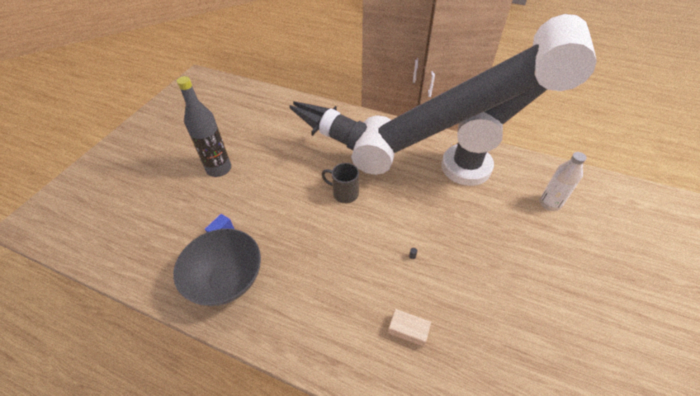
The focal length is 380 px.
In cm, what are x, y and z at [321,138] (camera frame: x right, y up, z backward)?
(-9.0, 19.0, -121.8)

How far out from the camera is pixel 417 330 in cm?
79.5

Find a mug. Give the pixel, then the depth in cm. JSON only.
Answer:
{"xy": [343, 188], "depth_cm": 100.1}

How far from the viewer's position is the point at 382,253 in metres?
0.95

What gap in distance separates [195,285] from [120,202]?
1.261 ft

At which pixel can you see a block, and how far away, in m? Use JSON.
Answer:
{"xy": [409, 327], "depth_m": 0.799}

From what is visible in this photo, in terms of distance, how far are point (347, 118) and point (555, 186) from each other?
1.852 ft

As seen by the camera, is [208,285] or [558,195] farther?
[558,195]

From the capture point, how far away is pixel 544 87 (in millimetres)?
817

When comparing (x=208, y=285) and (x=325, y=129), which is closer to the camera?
(x=208, y=285)

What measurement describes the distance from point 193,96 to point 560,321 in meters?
0.99

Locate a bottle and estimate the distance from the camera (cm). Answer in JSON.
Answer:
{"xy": [204, 132], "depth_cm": 99.0}

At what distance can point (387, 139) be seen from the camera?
38.88 inches

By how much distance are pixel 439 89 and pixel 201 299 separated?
1422 millimetres

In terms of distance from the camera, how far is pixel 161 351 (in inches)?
63.33

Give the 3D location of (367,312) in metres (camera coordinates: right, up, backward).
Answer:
(0.040, -0.255, -0.854)

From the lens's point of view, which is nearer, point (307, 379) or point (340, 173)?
point (307, 379)

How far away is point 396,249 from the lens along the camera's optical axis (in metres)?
0.95

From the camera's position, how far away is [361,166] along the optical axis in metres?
1.04

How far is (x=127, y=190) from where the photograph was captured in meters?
1.09
